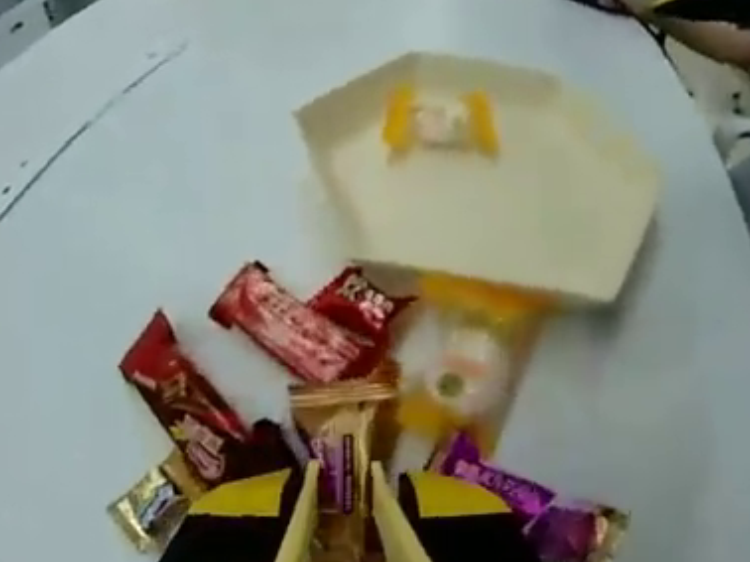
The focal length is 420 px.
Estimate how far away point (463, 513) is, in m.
0.080
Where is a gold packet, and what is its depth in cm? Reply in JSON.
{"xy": [149, 509], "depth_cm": 13.9}
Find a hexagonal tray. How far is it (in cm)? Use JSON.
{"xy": [546, 213], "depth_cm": 21.3}
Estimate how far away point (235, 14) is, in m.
0.447
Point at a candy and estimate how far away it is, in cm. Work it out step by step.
Location: (318, 350)
Edge pixels: (277, 357), (310, 310)
Size in pixels = √((310 - 277)² + (357 - 310)²) = 57 px
Actual size ≈ 2.4 cm
Depth = focal length × actual size / size in pixels = 420 × 2.4 / 57 = 17.7 cm
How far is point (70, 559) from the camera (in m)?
0.132
